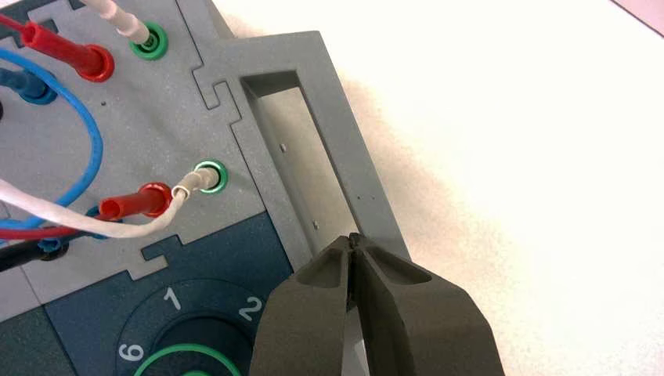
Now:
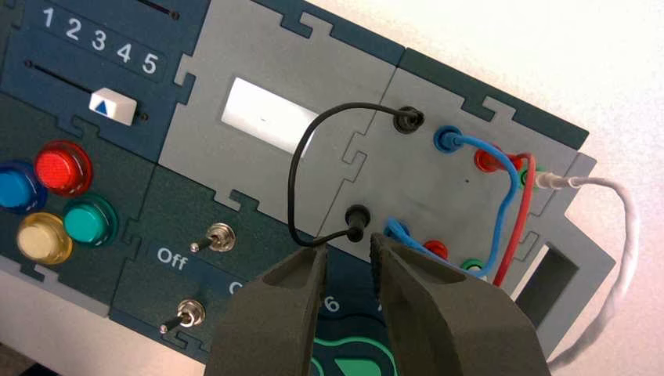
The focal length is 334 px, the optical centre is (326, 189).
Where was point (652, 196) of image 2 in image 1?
out of view
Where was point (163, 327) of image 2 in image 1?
out of view
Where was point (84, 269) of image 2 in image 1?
out of view
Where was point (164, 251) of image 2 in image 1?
out of view
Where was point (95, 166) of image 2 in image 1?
out of view
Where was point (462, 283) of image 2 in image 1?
on the gripper
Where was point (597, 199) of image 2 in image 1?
out of view
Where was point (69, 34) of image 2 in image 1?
out of view
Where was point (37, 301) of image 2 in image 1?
out of view
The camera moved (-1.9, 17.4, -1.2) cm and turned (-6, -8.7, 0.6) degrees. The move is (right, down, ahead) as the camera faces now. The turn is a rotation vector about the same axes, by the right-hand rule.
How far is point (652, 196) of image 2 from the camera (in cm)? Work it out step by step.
Same point in image 1: out of view, so can't triangulate
Depth ≈ 17.0 cm
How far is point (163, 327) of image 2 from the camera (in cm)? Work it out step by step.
Same point in image 1: out of view, so can't triangulate
Depth ≈ 18.3 cm
